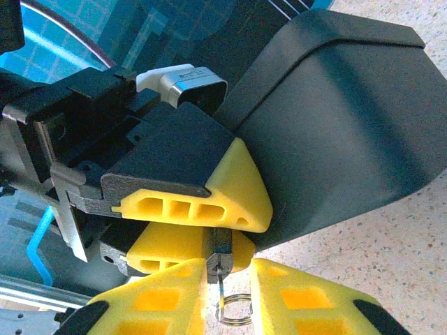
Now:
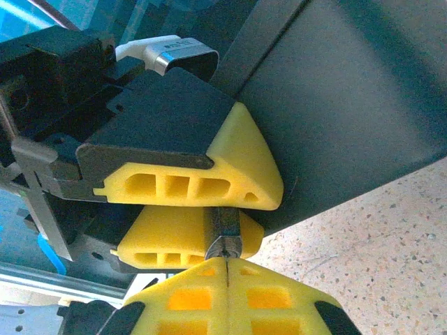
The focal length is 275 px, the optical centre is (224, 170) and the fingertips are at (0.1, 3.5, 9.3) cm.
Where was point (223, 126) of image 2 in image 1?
[221, 161]
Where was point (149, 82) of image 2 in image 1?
[163, 117]
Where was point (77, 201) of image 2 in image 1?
[97, 215]
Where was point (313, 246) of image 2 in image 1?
[293, 257]
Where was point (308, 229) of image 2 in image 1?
[290, 243]
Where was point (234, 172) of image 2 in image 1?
[228, 201]
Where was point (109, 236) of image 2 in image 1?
[120, 244]
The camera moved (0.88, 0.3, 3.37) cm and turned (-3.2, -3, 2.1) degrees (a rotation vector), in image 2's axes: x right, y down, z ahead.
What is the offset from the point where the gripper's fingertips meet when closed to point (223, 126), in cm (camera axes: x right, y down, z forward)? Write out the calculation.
Same point in image 1: (221, 161)
Lens distortion: small
Corrected for the turn = (221, 161) rotated by (3.2, 3, -2.1) degrees = (235, 145)
Disparity in y = 145 - 126 = 19 px
Pixels from centre = 145 - 170 = -25 px
Depth = (focal length × move down - pixels from centre × move ahead) / disparity = (275 × 0.3 - (-25) × 3.37) / 19 = (82.5 - (-84.25)) / 19 = 166.75 / 19 = 8.8 cm
Right of the camera = (x - centre x) × depth / focal length = (223 - 224) × 8.8 / 275 = 0.0 cm
Down from the camera = (y - centre y) × depth / focal length = (126 - 170) × 8.8 / 275 = -1.4 cm
Offset = (right, down, depth) - fingertips = (0.0, -1.4, 8.8) - (0.1, 3.5, 9.3) = (-0.1, -4.9, -0.5) cm
Between the fingers? no
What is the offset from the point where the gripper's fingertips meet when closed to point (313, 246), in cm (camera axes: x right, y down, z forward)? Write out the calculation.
Same point in image 1: (293, 257)
Lens distortion: small
Corrected for the turn = (293, 257) rotated by (3.2, 3, -2.1) degrees = (310, 239)
Disparity in y = 239 - 246 = -7 px, too small to triangulate
Depth by eye ≈ 23.8 cm
Right of the camera = (x - centre x) × depth / focal length = (313 - 224) × 23.8 / 275 = 7.7 cm
Down from the camera = (y - centre y) × depth / focal length = (246 - 170) × 23.8 / 275 = 6.6 cm
Offset = (right, down, depth) - fingertips = (7.7, 6.6, 23.8) - (0.1, 3.5, 9.3) = (7.6, 3.1, 14.5) cm
Between the fingers? no
